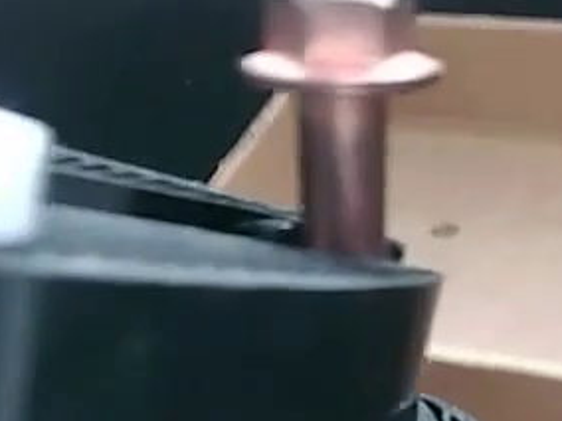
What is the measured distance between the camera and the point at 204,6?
498 millimetres

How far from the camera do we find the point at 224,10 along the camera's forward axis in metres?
0.491

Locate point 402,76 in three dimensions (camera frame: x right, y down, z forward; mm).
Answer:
(12, -14, 91)

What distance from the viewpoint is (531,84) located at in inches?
13.07

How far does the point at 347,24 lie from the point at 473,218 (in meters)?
0.242

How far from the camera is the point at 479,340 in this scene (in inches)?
10.84

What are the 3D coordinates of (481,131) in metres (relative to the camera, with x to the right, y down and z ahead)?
(0.079, -0.031, 0.353)

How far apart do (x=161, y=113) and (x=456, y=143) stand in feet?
0.472

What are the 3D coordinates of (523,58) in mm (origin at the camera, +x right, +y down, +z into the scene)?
(89, -56, 328)

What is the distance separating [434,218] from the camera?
326mm

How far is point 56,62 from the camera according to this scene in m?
0.490

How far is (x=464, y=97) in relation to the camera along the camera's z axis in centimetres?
34.8

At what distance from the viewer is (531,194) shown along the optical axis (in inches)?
12.75

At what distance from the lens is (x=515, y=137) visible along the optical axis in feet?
1.138
